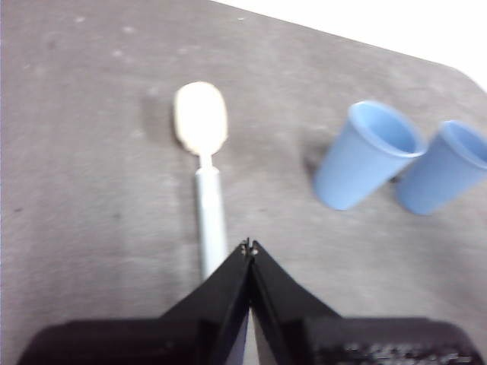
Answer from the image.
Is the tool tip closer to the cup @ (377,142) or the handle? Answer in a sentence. In the comparison of the cup @ (377,142) and the handle, the gripper's nearest is the handle.
